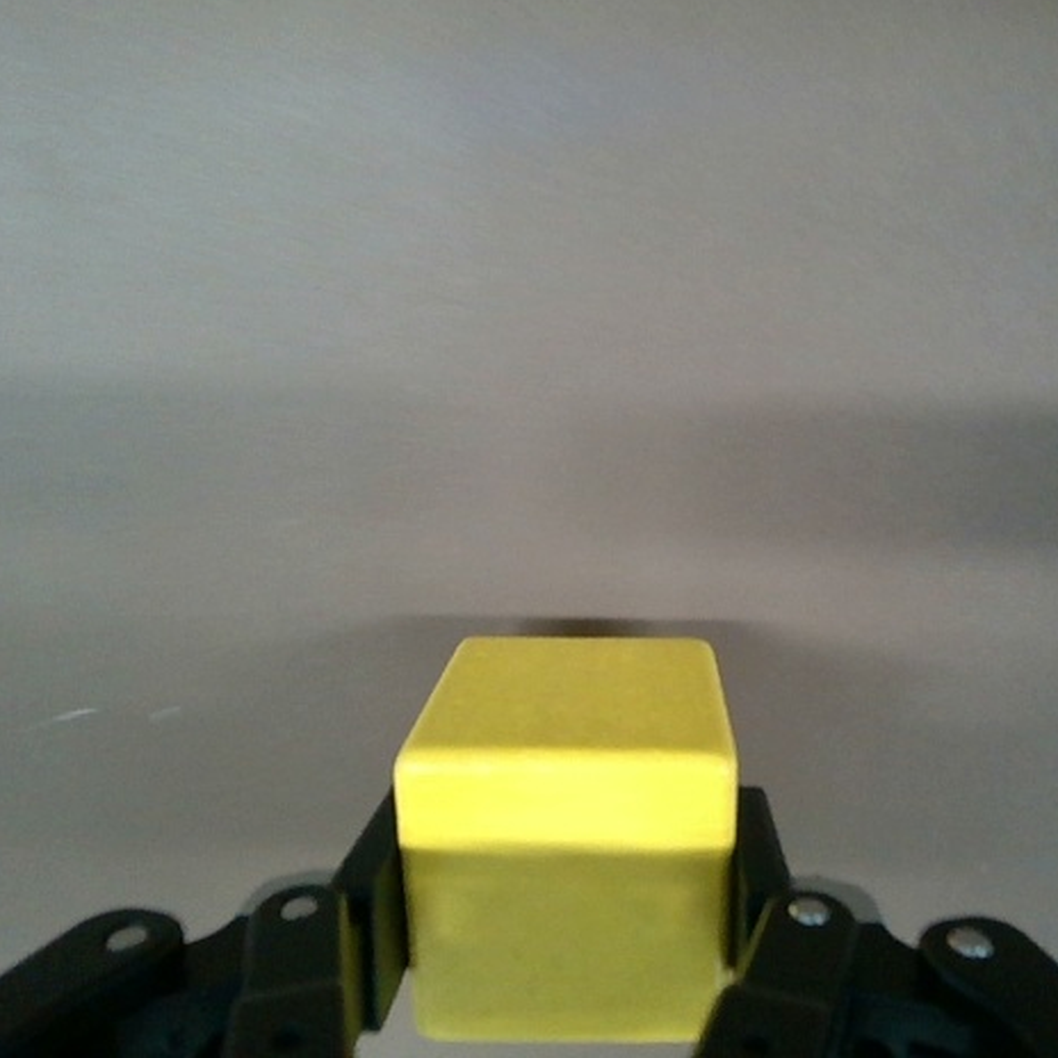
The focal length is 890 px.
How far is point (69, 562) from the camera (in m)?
0.198
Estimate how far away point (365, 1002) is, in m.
0.124
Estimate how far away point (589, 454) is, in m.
0.194
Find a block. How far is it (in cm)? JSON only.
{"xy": [568, 767], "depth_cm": 13.1}
